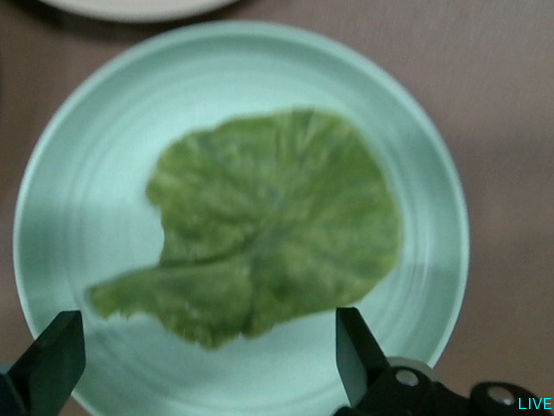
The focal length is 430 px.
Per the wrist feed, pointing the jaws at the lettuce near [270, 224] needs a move up.
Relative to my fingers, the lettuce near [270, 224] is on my right.
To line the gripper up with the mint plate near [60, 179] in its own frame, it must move 4.8 centimetres up.
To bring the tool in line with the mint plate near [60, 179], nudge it left.
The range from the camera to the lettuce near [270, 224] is 19.5 centimetres.
